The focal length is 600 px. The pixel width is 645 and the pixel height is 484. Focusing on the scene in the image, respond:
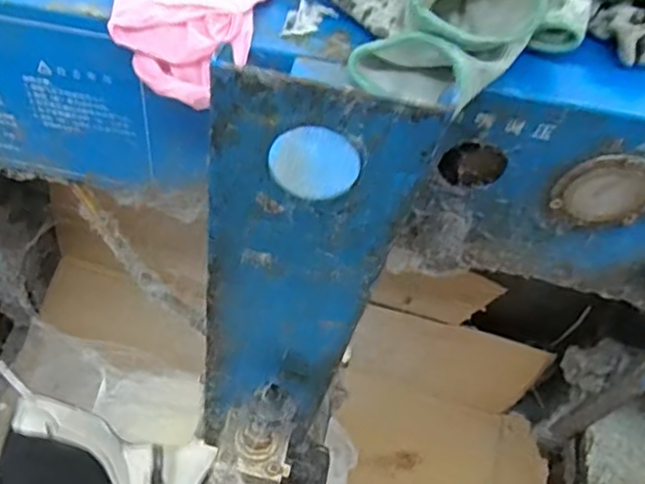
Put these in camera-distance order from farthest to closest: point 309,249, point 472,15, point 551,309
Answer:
point 551,309
point 472,15
point 309,249

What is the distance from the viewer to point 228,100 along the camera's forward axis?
0.160m

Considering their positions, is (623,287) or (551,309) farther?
(551,309)

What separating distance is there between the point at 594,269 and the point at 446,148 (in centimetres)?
15.3

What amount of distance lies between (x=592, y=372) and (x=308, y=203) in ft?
1.708

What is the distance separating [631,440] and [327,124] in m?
0.653

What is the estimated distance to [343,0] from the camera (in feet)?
1.288

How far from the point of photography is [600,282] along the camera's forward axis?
19.27 inches

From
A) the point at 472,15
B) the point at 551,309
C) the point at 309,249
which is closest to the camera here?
the point at 309,249

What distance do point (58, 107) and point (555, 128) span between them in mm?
323

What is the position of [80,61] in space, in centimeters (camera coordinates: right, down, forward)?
(-16.0, -11.5, 40.0)

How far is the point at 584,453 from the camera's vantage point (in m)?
0.663

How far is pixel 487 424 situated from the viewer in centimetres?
73.9

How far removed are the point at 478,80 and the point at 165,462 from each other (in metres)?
0.339

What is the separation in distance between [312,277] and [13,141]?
356 mm

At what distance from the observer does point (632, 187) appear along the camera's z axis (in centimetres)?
42.0

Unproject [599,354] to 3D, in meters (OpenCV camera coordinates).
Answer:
(0.253, 0.112, 0.612)

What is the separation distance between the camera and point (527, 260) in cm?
48.3

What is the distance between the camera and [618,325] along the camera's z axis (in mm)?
669

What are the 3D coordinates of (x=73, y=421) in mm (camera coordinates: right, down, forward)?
(-195, 140, 433)

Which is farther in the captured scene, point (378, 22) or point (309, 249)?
point (378, 22)

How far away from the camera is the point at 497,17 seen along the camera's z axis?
0.371m

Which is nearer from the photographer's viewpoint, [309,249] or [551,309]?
[309,249]
